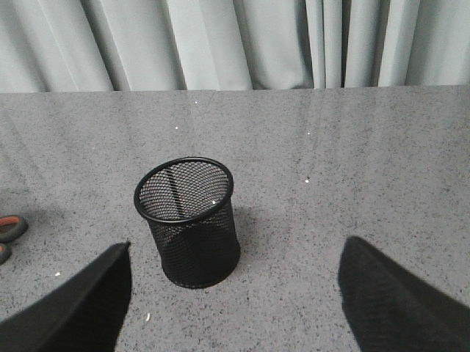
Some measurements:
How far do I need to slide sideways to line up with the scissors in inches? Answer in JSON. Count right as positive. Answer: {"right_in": -10.5}
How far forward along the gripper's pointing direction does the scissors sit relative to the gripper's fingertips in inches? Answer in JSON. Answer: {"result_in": 11.4}
